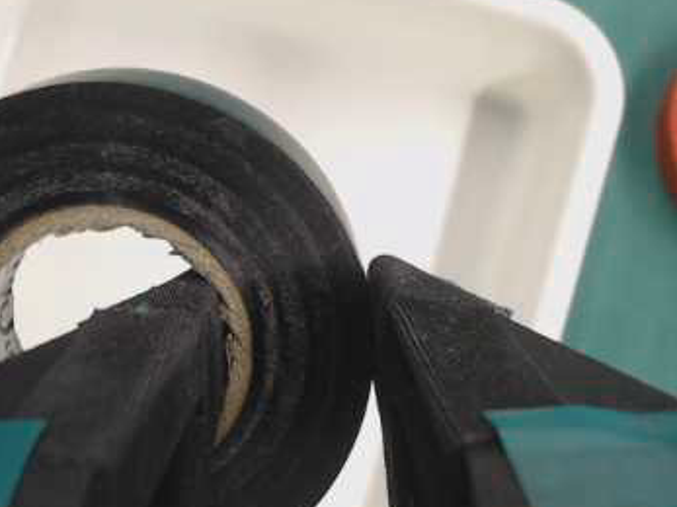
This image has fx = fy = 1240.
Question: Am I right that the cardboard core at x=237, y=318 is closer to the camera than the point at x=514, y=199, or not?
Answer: yes

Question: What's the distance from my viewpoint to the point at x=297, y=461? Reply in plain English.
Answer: The z-distance from the camera to the point at x=297, y=461 is 15.4 centimeters.

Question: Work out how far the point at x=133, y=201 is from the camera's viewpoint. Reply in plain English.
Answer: The camera sees the point at x=133, y=201 at a depth of 14.6 centimeters.

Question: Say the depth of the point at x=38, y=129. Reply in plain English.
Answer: Along the camera's viewing axis, the point at x=38, y=129 is 14.4 centimeters out.

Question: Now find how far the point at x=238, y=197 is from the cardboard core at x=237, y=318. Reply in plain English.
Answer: A straight line from the cardboard core at x=237, y=318 to the point at x=238, y=197 would be 1.5 centimeters long.

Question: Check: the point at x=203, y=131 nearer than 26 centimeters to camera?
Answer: yes

